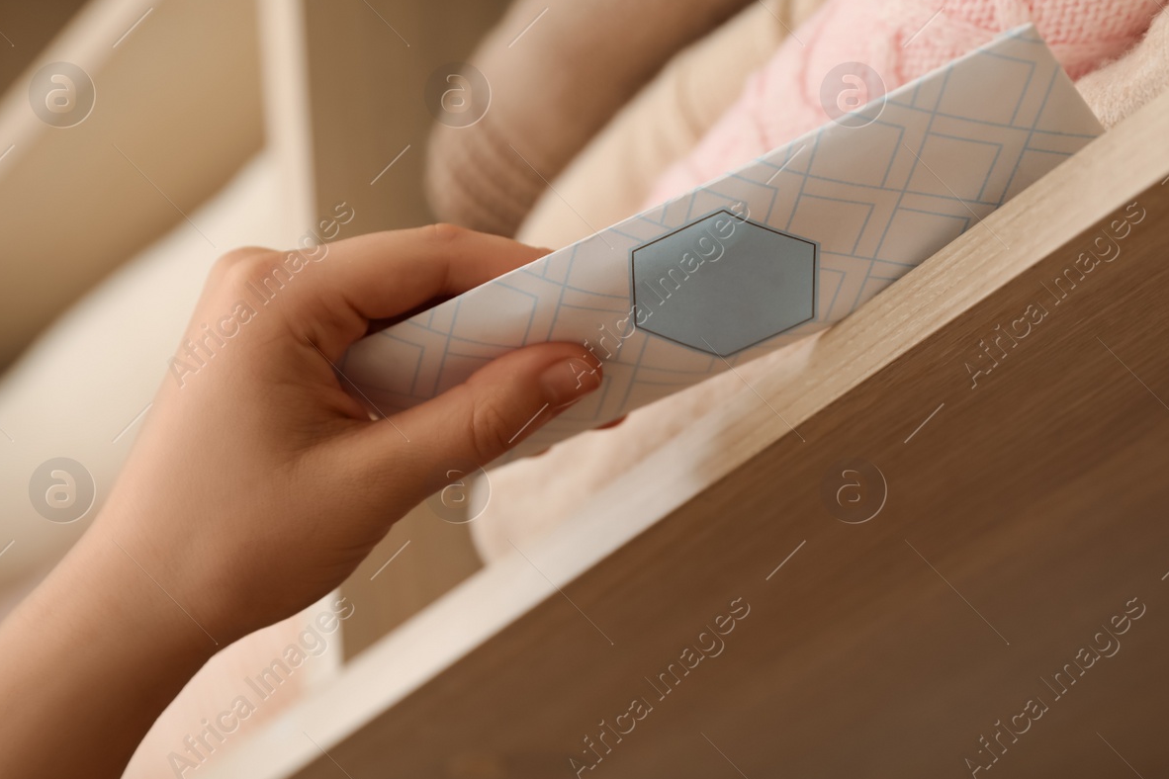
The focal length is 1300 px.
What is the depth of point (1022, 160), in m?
0.236
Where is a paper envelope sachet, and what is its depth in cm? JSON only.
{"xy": [755, 242], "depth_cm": 24.1}
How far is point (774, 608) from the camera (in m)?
0.305
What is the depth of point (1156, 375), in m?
0.235
